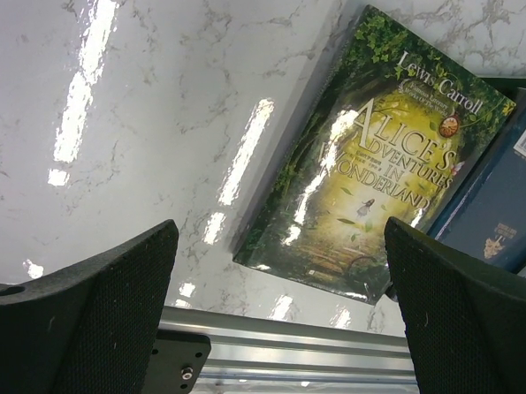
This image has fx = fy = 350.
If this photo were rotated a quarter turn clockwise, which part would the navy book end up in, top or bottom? bottom
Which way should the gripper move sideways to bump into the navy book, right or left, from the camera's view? right
